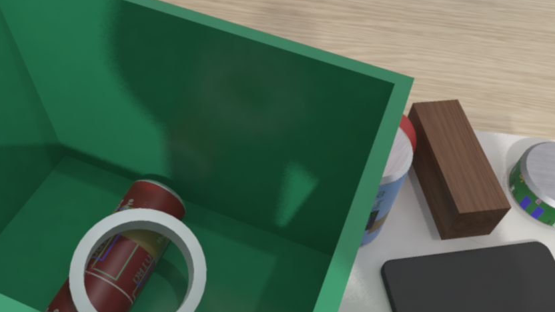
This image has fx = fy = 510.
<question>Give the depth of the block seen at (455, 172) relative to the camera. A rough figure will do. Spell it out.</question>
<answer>eighteen inches</answer>
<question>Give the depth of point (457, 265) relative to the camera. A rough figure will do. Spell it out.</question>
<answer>eighteen inches</answer>
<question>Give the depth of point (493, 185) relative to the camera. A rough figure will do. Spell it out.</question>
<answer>eighteen inches</answer>
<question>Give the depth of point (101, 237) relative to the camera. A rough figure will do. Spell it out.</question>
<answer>fourteen inches</answer>
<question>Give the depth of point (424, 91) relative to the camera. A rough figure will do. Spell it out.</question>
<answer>sixty-four inches</answer>
